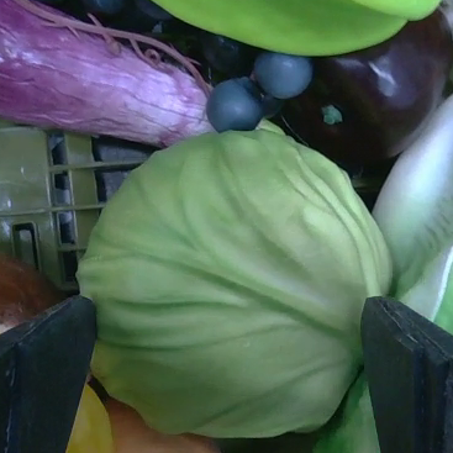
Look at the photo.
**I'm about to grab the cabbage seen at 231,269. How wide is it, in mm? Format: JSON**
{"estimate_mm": 87}

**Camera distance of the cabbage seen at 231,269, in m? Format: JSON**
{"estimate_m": 0.136}

